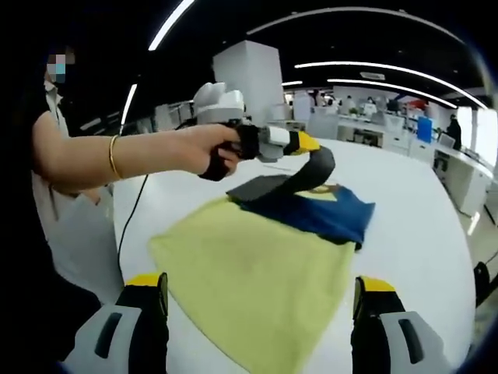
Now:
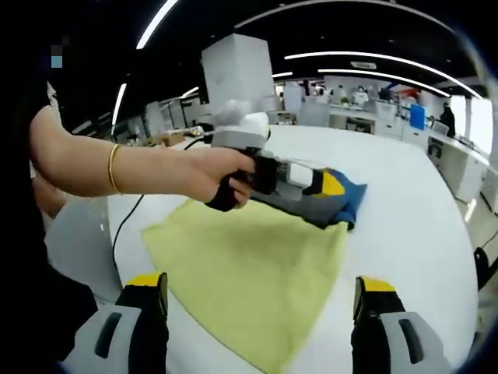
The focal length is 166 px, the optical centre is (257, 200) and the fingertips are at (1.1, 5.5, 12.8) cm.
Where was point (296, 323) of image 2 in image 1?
[301, 337]
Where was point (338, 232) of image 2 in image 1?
[346, 252]
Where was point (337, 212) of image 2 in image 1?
[345, 231]
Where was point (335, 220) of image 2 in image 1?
[343, 240]
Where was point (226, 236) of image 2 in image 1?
[231, 248]
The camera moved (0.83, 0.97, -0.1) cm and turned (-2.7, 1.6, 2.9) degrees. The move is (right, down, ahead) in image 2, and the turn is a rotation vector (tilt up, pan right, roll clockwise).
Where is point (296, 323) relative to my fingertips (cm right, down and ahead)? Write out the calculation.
Match in image 1: (301, 337)
Lens distortion: too large to triangulate
Estimated depth ≈ 14.0 cm
Right of the camera ≈ 4.3 cm
Down from the camera ≈ 13.5 cm
Offset = (right, down, depth) − fingertips = (4.3, 13.5, 14.0) − (1.1, 5.5, 12.8) = (3.2, 8.0, 1.2) cm
Between the fingers? no
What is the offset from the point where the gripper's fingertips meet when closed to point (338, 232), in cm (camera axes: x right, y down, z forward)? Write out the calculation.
Match in image 1: (346, 252)
Lens distortion: too large to triangulate
Estimated depth ≈ 23.4 cm
Right of the camera ≈ 12.7 cm
Down from the camera ≈ 5.1 cm
Offset = (right, down, depth) − fingertips = (12.7, 5.1, 23.4) − (1.1, 5.5, 12.8) = (11.6, -0.4, 10.6) cm
Between the fingers? no
